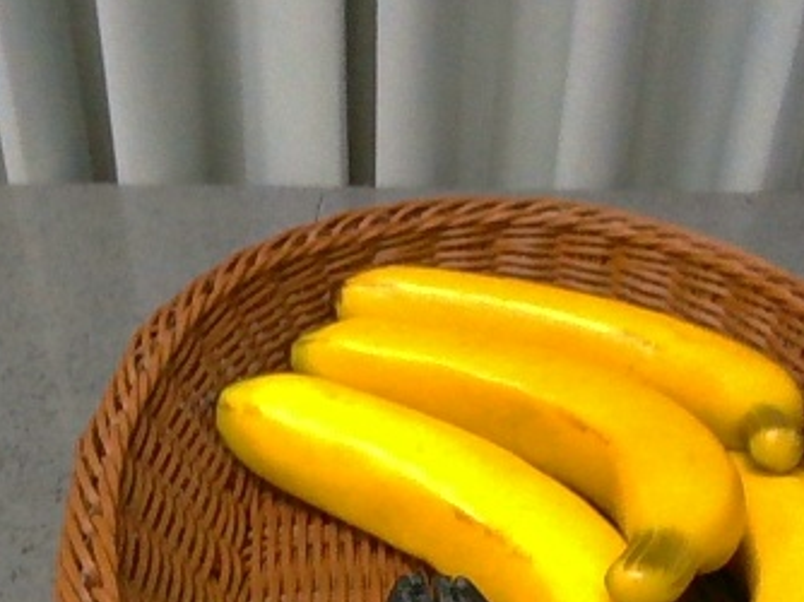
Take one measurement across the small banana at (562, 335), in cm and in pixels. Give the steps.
Physical size ≈ 17.1 cm
Edge pixels: (374, 268), (803, 422)
Size in pixels = √((803 - 374)² + (422 - 268)²) = 456 px
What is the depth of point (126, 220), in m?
0.584
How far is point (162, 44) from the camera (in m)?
0.603
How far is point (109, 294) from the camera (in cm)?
49.8
